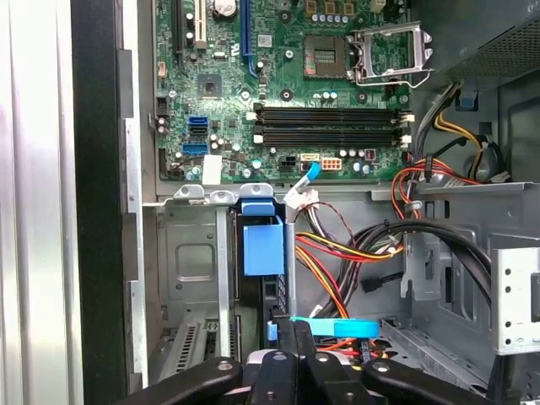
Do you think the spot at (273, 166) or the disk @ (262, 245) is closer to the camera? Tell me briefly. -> the disk @ (262, 245)
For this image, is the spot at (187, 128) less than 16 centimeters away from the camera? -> No
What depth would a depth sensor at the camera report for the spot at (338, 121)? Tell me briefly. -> About 31.3 centimeters from the camera.
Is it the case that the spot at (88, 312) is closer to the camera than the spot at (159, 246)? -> Yes
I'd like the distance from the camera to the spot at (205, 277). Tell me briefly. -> Approximately 32.1 centimeters.
